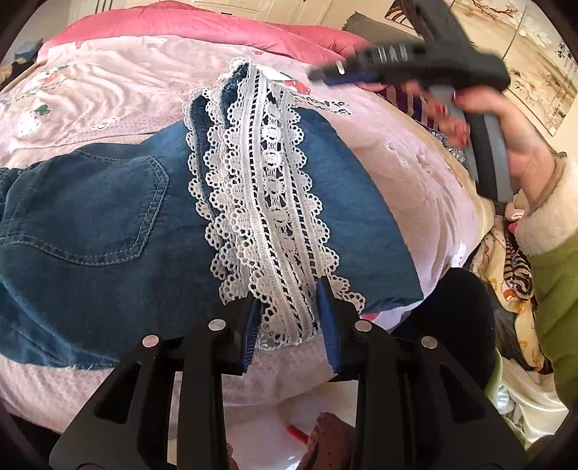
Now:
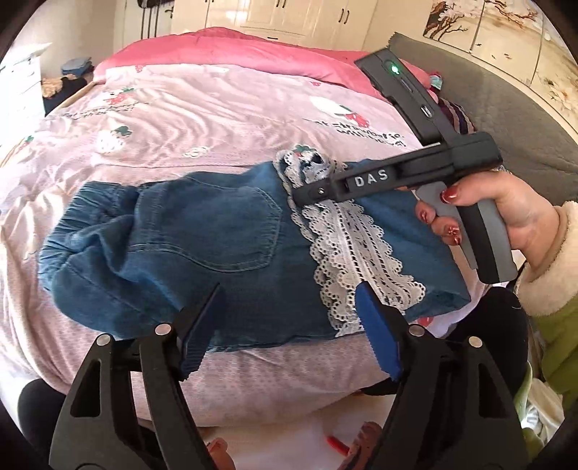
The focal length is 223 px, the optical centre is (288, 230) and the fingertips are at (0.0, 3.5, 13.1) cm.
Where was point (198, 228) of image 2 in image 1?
[67, 211]
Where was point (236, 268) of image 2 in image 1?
[101, 260]
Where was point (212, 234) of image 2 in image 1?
[82, 218]
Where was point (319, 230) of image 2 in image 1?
[221, 204]
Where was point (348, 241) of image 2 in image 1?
[263, 226]
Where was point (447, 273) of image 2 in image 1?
[397, 270]
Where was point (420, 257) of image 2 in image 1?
[367, 249]
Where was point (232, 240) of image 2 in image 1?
[103, 226]
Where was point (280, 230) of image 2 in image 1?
[162, 207]
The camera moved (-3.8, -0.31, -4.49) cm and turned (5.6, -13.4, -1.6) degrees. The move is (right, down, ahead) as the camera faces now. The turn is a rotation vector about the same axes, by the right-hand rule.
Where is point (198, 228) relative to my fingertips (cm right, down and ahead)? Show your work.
Same point in image 1: (67, 211)
Lens distortion: too large to triangulate
Depth by eye ≈ 15.0 cm
Right of the camera ≈ -6.4 cm
Down from the camera ≈ -0.2 cm
Offset = (right, down, depth) − fingertips = (-6.4, -0.2, 15.0) − (0.0, 3.5, 13.1) = (-6.4, -3.7, 1.9) cm
Between the fingers? no
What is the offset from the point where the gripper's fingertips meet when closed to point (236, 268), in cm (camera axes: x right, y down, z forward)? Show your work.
Same point in image 1: (101, 260)
Lens distortion: too large to triangulate
Depth by eye ≈ 14.4 cm
Right of the camera = (x − centre x) × depth ÷ focal length = (236 − 288) × 14.4 ÷ 223 = -3.4 cm
Down from the camera = (y − centre y) × depth ÷ focal length = (268 − 230) × 14.4 ÷ 223 = 2.5 cm
Offset = (right, down, depth) − fingertips = (-3.4, 2.5, 14.4) − (0.0, 3.5, 13.1) = (-3.4, -1.0, 1.3) cm
Between the fingers? no
